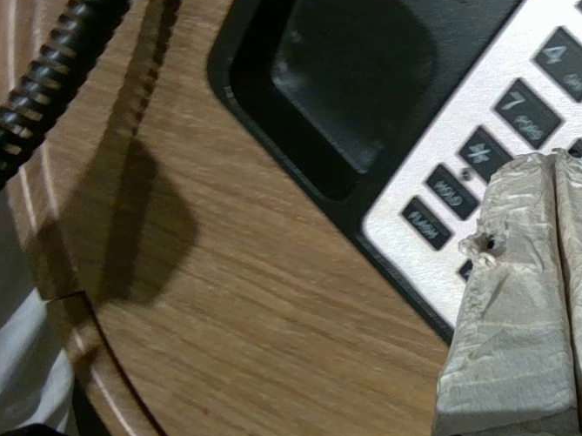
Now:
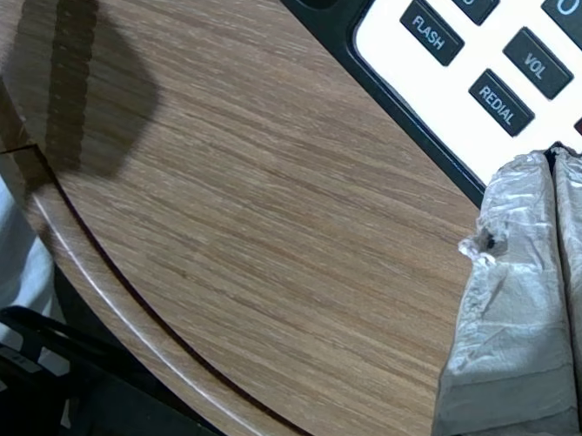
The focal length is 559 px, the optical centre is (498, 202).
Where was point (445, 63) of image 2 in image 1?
[438, 248]
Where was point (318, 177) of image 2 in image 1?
[332, 325]
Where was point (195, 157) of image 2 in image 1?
[223, 306]
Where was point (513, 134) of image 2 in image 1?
hidden
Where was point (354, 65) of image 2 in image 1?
[363, 248]
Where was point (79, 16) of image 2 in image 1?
[136, 184]
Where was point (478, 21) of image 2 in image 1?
[464, 217]
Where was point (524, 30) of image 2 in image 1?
hidden
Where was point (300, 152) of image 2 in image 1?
[316, 304]
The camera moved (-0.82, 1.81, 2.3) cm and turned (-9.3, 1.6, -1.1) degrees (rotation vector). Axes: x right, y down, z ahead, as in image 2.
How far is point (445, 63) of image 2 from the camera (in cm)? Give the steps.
Match in image 1: (438, 248)
Lens distortion: small
Without the rotation = (438, 248) rotated by (9.3, -1.6, 1.1) degrees = (422, 156)
Shift in y = 156 - 63 = 93 px
Pixels from centre = 156 - 202 = -46 px
Depth = (focal length · move down - pixels from centre · move ahead) / shift = (559 · 1.81 - (-46) · 2.3) / 93 = (1011.79 - (-105.8)) / 93 = 1117.59 / 93 = 12.0 cm
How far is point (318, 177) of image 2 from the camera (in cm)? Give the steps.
Match in image 1: (332, 325)
Lens distortion: small
Without the rotation = (332, 325) rotated by (9.3, -1.6, 1.1) degrees = (317, 230)
Shift in y = 230 - 177 = 53 px
Pixels from centre = 230 - 202 = 28 px
Depth = (focal length · move down - pixels from centre · move ahead) / shift = (559 · 1.81 - 28 · 2.3) / 53 = (1011.79 - 64.4) / 53 = 947.39 / 53 = 17.9 cm
